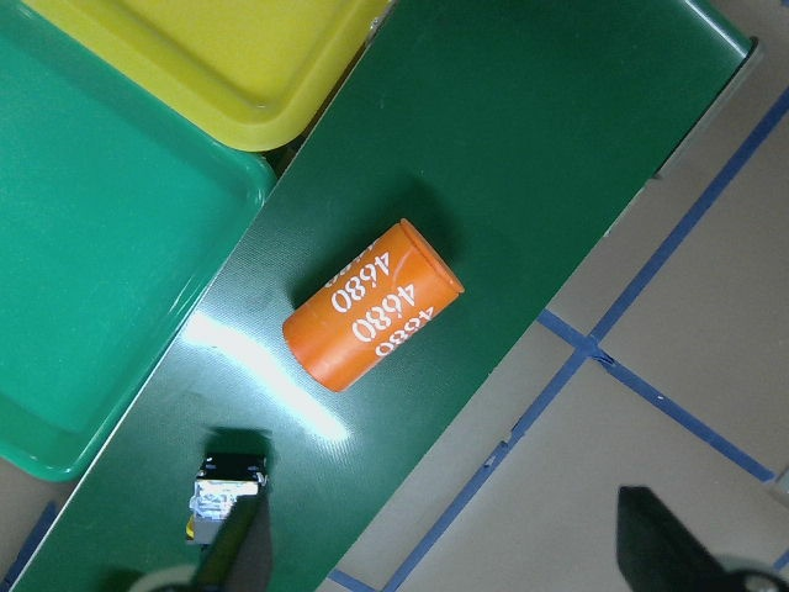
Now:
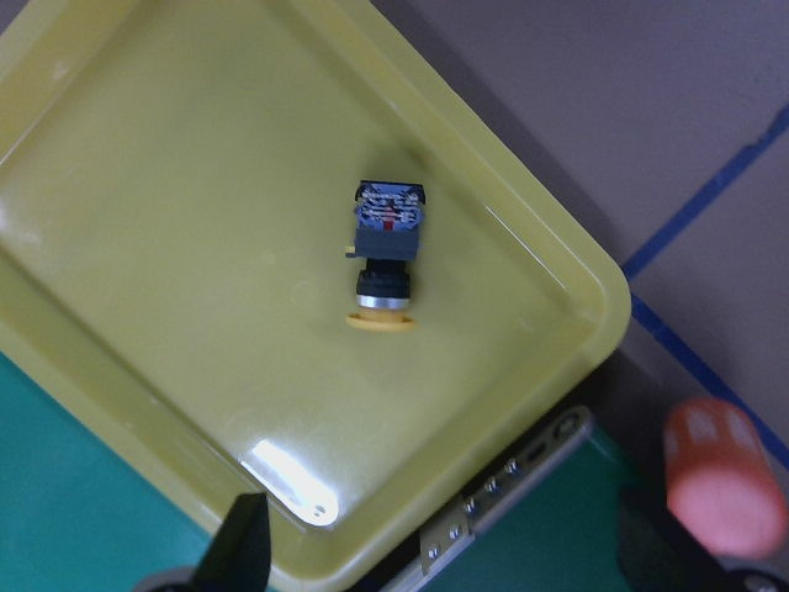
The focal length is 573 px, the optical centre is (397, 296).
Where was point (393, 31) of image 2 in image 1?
out of view
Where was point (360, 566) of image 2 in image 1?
[305, 97]
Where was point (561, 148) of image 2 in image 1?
out of view
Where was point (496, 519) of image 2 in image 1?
out of view
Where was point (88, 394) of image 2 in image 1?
out of view
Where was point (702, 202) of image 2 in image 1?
out of view
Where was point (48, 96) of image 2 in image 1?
out of view
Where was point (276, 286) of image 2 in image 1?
out of view
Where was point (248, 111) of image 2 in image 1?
out of view
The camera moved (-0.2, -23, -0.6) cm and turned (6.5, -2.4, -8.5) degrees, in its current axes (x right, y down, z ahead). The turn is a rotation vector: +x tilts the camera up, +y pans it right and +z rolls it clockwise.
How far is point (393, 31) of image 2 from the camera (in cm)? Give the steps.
Match in image 1: out of view, so can't triangulate
Depth ≈ 28.3 cm
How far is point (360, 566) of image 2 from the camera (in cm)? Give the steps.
Match in image 1: (305, 97)
Lens distortion: small
With the camera's turn undone = (305, 97) rotated by (-6.5, 2.4, 8.5) degrees = (357, 159)
Disparity in y = 159 − 566 = -407 px
Pixels from centre = 159 − 296 = -137 px
Depth = (focal length × move down − pixels from centre × move ahead) / disparity = (573 × (-23) − (-137) × (-0.6)) / (-407) = (-13179 − 82.2) / (-407) = -13261.2 / (-407) = 32.6 cm
